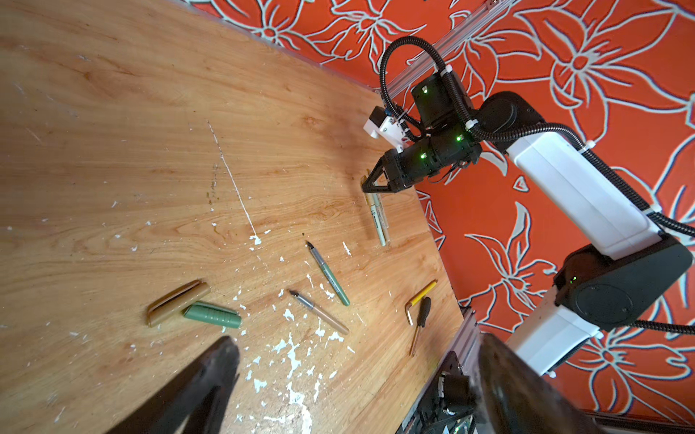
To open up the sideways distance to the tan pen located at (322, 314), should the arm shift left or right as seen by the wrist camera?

Right.

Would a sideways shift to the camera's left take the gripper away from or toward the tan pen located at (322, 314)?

Toward.

